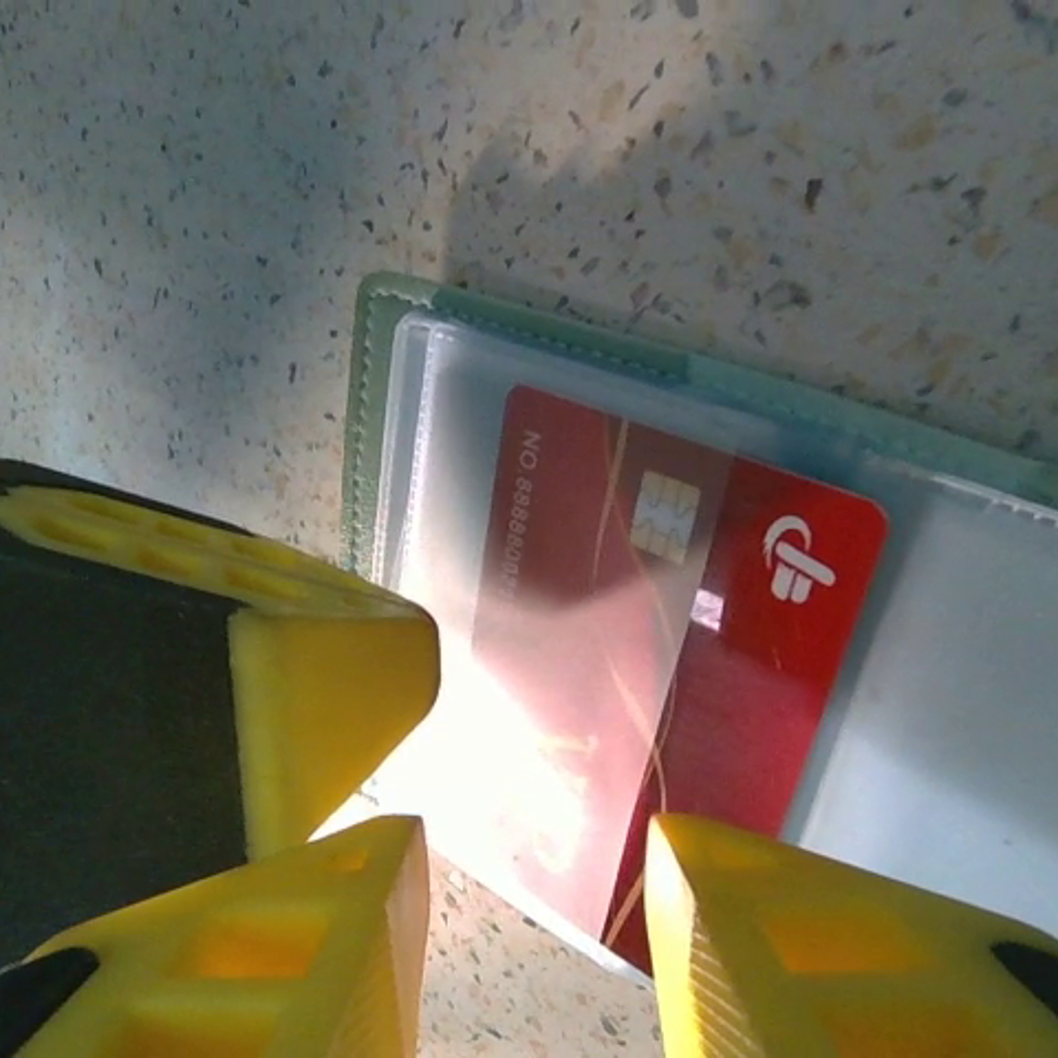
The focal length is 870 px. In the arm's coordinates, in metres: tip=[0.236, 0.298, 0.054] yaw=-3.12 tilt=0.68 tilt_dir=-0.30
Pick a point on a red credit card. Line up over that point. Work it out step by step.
Red credit card: at (675, 585)
Spot straight below the gripper: (692, 731)
Error right in the picture ≈ -0.004 m
Error up in the picture ≈ 0.021 m
Picture right, in the arm's axes = (cos(yaw), sin(yaw)) = (cos(-3.12), sin(-3.12)) = (-1.000, -0.022)
Picture up, in the arm's axes = (-sin(yaw), cos(yaw)) = (0.022, -1.000)
Move = error right × picture right + error up × picture up = -0.004 × (-1.000, -0.022) + 0.021 × (0.022, -1.000) = (0.004, -0.021) m
Target = tip + move = (0.236, 0.298) + (0.004, -0.021) = (0.240, 0.277) m
Distance to move = √(0.004² + (-0.021)²) = 0.021 m
Lined up to begin with (within 0.02 m)? 0.021 ≥ 0.02, so no
